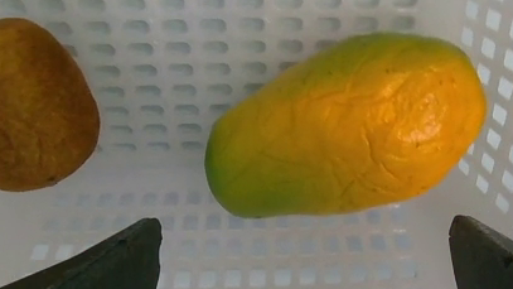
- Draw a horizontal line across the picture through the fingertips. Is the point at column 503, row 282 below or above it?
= below
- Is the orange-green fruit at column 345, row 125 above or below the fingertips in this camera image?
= above
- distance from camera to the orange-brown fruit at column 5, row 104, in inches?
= 6.7
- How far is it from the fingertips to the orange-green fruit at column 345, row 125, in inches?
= 1.5
